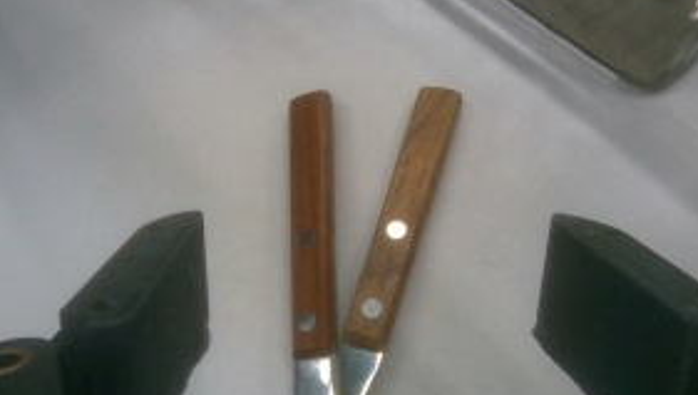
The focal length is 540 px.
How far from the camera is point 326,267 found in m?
0.167

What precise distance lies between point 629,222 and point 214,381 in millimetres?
142

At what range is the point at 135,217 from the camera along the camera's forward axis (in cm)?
19.7

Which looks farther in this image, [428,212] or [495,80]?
[495,80]

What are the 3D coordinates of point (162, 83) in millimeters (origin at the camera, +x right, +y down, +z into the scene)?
(-79, -49, 227)

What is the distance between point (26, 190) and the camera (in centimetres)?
20.7

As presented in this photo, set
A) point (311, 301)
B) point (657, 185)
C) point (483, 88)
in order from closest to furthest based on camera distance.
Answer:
point (311, 301), point (657, 185), point (483, 88)

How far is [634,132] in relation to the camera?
19.4 cm

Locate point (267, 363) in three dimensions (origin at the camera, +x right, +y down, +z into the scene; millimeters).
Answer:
(-26, 52, 166)

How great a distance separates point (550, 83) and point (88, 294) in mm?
185

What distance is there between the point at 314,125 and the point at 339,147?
0.014m

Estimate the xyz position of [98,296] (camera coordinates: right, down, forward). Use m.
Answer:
(-0.033, 0.013, 0.070)

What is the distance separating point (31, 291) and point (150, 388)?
144 mm

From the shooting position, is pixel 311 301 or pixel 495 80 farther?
pixel 495 80

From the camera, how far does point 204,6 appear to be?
9.74 inches

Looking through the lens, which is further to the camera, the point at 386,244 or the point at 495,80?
the point at 495,80

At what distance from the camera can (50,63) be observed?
24.0cm

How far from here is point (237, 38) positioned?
23.6 cm

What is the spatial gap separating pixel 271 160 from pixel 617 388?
0.148m

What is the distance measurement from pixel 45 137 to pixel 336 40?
0.419 ft

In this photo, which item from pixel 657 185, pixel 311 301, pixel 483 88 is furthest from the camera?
pixel 483 88

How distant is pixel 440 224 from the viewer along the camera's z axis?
18.4 centimetres

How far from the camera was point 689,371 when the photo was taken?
6.6 centimetres
